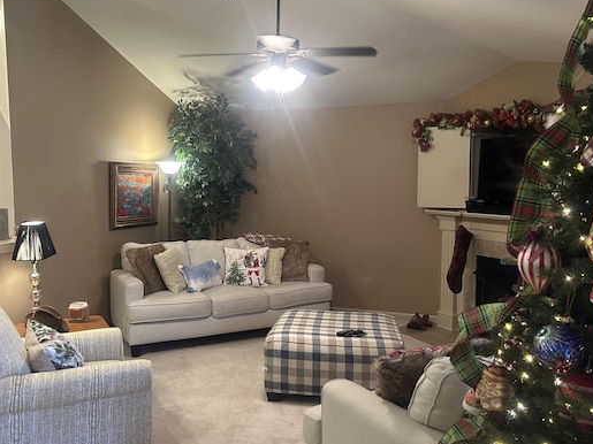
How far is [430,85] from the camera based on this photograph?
5.03 m

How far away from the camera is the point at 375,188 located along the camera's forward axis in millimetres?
5610

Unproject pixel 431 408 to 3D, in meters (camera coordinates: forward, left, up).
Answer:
(1.81, -0.48, -0.68)

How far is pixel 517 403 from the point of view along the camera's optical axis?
1264mm

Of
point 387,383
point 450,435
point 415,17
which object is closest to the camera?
point 450,435

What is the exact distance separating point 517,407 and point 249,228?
5.04 metres

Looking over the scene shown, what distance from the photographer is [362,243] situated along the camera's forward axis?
5722 mm

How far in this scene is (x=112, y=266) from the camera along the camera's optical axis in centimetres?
489

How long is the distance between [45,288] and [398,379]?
3.18 meters

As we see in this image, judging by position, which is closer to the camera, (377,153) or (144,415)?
(144,415)

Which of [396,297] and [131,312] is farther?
[396,297]

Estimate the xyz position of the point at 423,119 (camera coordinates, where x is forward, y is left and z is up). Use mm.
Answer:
(5258, -1324, 1081)

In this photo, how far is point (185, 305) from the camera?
4.32 meters

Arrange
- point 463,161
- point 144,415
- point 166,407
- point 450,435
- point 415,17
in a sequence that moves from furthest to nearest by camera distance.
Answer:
point 463,161
point 415,17
point 166,407
point 144,415
point 450,435

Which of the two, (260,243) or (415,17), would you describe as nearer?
(415,17)

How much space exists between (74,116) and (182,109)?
1.43 meters

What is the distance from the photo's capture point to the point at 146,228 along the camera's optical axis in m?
5.44

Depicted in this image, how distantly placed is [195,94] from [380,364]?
14.3 feet

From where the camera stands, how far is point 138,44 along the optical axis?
4.72m

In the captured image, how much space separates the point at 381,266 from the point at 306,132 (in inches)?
69.7

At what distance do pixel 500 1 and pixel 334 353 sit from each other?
2463 millimetres

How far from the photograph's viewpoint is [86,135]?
4471 mm

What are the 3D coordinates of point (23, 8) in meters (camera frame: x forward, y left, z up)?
(3.75, 2.11, 1.65)
